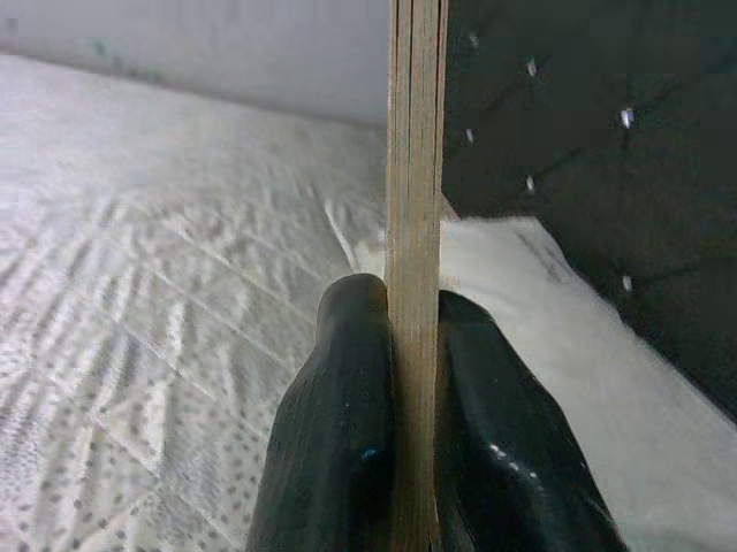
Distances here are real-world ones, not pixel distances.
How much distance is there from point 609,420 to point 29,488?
520 millimetres

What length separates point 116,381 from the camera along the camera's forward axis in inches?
19.76

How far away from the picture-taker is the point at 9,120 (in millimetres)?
876

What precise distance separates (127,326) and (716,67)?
786 mm

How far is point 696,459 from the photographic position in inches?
16.86

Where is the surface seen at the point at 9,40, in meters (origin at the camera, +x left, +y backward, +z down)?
(0.878, -1.123, -0.563)

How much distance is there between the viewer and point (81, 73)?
1.14 m

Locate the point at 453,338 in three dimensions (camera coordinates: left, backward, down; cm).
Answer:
(-1.3, -7.7, 1.0)

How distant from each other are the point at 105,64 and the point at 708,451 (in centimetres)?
143.5

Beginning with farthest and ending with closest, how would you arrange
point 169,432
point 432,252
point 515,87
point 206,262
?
1. point 515,87
2. point 206,262
3. point 169,432
4. point 432,252

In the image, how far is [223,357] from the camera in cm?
56.9

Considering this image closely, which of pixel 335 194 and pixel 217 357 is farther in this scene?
pixel 335 194

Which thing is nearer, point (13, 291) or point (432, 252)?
point (432, 252)

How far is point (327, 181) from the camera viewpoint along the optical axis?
1039mm

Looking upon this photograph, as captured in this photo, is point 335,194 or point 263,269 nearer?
point 263,269

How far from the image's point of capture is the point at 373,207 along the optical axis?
1.00 metres

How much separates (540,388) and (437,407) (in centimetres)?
1.7

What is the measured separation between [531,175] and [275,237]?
0.48 metres

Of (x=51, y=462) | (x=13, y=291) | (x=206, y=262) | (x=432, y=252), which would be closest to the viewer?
(x=432, y=252)

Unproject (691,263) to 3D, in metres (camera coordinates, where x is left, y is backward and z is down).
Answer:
(-0.390, -0.580, -0.014)

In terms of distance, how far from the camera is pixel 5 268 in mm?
585

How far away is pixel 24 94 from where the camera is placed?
97.1cm

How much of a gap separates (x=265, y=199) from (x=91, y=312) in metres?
0.41
